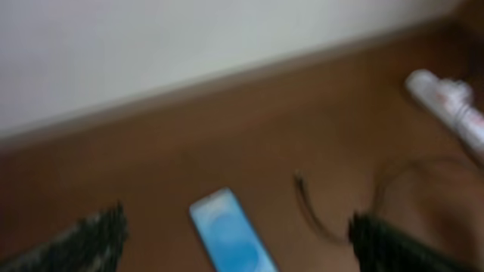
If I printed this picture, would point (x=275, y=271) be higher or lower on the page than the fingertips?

Lower.

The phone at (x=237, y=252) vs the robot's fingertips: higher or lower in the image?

Lower.

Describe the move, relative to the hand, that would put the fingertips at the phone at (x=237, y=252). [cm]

Left: 0.7 cm, then down: 24.5 cm, then forward: 18.1 cm.

